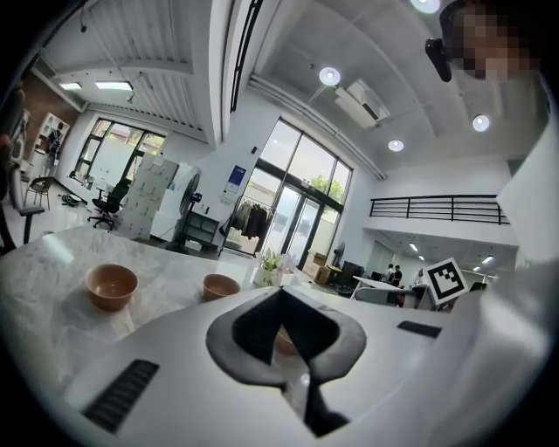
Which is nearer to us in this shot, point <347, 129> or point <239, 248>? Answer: Point <239, 248>.
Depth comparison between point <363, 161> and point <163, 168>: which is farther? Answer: Point <363, 161>.
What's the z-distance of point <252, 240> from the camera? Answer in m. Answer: 3.71m.
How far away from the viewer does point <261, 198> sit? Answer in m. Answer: 3.67m.
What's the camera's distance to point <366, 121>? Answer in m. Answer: 3.14m.
